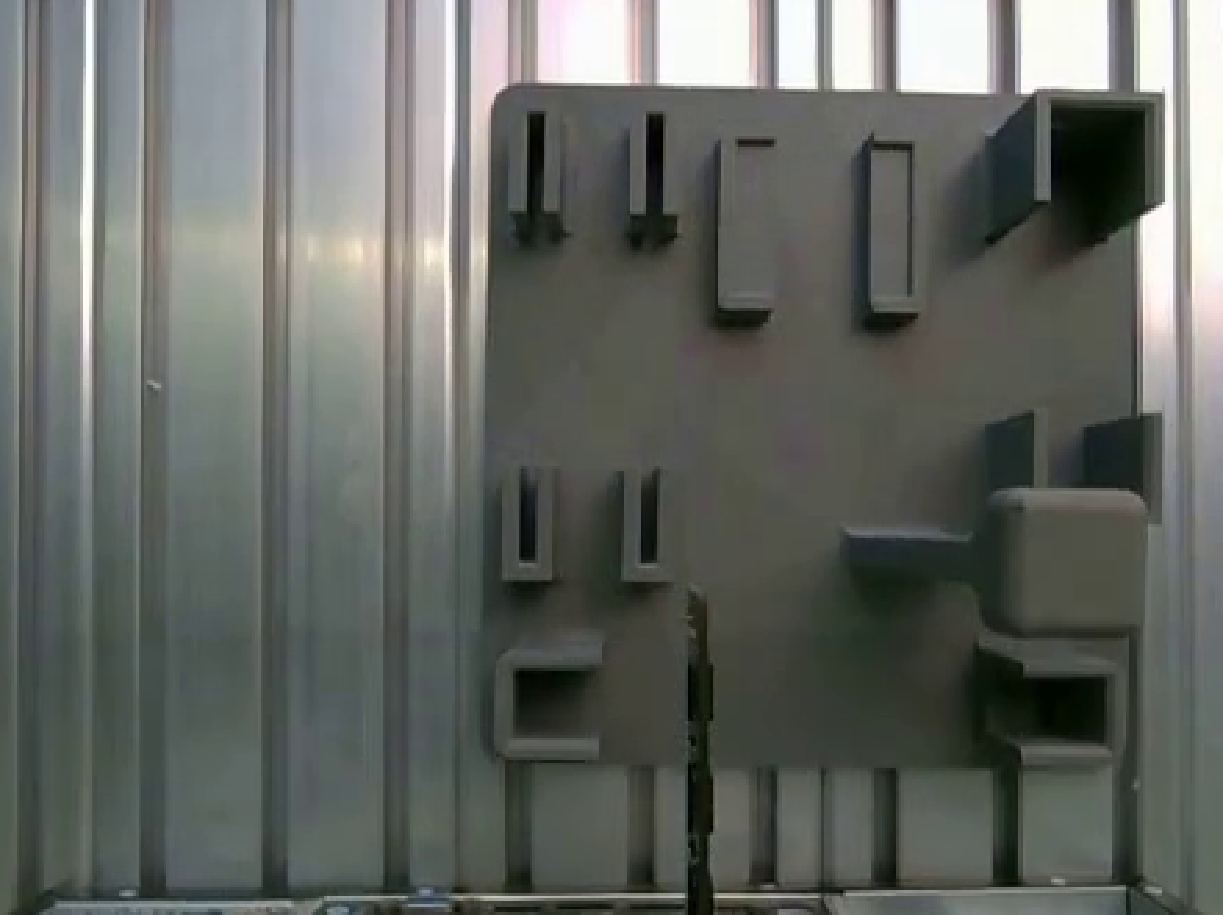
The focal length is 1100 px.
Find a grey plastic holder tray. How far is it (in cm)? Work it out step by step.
Location: (775, 306)
Edge pixels: (485, 425), (1156, 432)
Span in the image = √((1156 - 485)² + (432 - 425)²) = 671 px
Real span ≈ 19.9 cm
Distance = focal length × real span / span in the image = 1100 × 19.9 / 671 = 32.6 cm
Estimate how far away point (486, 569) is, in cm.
35.1
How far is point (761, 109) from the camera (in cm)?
34.8
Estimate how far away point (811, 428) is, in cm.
34.9
